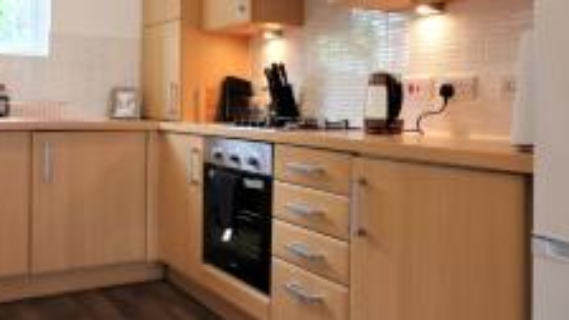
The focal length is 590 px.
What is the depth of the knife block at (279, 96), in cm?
306.0
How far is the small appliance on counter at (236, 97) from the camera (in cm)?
347.3
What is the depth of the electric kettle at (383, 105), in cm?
233.6
